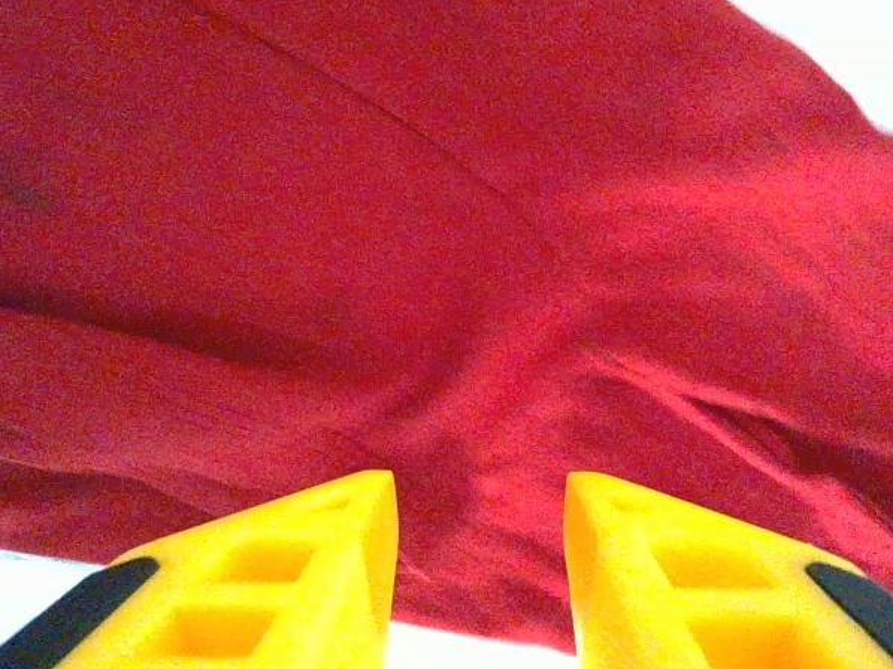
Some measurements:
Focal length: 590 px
From the end effector fingertips to the red cloth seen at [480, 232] it is 10.0 cm.
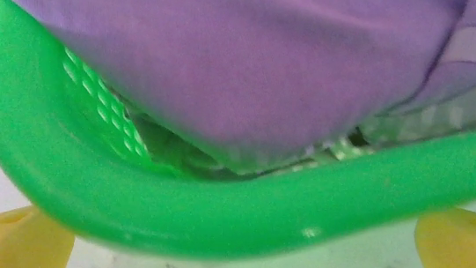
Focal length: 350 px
From the end effector fingertips to the bright green plastic basket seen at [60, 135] it is 5.1 cm.
